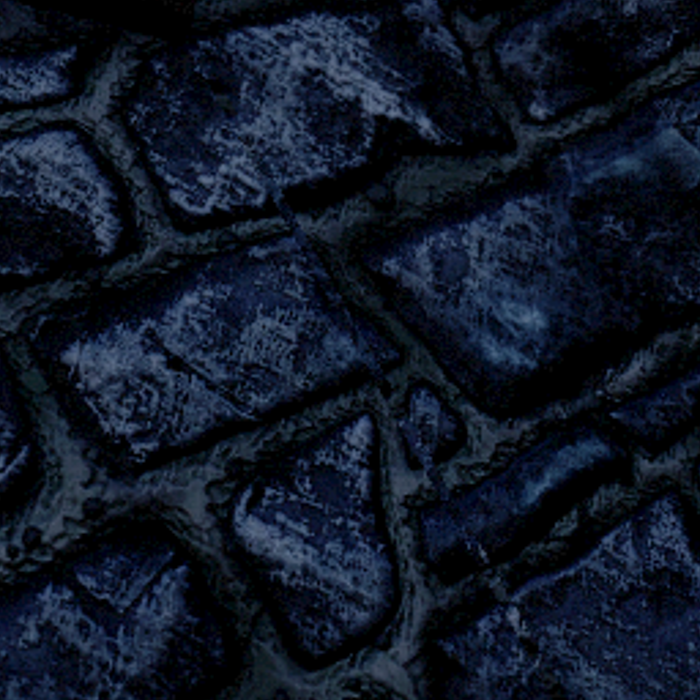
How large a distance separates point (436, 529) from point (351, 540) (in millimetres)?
195

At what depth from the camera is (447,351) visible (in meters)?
2.04

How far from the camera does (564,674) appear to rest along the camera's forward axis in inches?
72.3

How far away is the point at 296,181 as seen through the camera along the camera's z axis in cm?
206

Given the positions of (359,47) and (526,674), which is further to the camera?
(359,47)

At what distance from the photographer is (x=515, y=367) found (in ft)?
6.93

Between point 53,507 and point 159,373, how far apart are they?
1.09ft

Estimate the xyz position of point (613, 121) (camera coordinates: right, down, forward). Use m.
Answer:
(0.74, -0.66, 2.51)

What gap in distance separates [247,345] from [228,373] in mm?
80

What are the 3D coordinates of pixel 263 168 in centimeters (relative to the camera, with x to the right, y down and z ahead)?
(-21, -44, 203)

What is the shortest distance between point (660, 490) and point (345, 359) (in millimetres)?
822

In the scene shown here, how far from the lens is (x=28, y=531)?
1.49 meters

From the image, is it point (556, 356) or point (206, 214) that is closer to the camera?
point (206, 214)

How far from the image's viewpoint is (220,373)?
69.6 inches

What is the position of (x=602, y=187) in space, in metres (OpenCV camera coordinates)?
(0.69, -0.46, 2.46)

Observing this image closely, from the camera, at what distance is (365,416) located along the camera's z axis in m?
1.88

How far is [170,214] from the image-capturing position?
1868 millimetres

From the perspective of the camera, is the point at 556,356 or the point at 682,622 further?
the point at 556,356

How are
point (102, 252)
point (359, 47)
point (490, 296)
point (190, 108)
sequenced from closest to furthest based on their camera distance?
point (102, 252) → point (190, 108) → point (490, 296) → point (359, 47)

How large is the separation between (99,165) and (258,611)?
3.20ft

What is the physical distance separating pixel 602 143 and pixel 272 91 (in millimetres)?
969

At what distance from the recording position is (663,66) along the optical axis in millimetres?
2447

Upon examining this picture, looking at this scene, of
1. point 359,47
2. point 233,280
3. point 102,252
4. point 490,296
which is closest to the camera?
point 102,252
